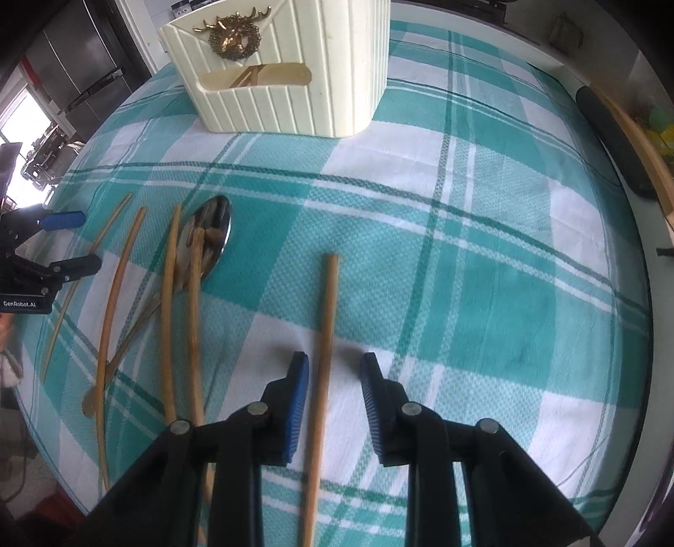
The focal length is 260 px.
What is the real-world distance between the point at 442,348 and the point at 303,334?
7.2cm

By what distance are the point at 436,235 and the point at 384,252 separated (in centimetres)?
3.5

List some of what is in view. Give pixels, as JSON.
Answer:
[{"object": "bright window", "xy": [21, 113]}, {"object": "long black padded bar", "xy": [613, 139]}]

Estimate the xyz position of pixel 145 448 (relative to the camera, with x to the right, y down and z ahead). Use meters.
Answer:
(-0.124, 0.104, 0.113)

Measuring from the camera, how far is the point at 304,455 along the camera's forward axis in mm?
112

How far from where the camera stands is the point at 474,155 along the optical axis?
162 mm

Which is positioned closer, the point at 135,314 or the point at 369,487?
the point at 369,487

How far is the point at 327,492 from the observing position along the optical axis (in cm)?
10.5

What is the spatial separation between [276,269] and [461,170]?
14.7 cm

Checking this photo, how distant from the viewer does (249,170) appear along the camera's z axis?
170 mm

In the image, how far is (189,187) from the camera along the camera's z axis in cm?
17.1

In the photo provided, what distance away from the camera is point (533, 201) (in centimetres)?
14.7

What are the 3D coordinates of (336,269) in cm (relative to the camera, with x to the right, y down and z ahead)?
(0.2, -1.1, 14.0)

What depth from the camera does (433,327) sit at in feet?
0.418

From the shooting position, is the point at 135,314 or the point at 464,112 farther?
the point at 464,112

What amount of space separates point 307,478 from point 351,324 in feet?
0.285

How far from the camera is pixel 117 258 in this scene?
15.8 centimetres

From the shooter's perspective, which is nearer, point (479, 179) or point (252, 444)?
point (252, 444)
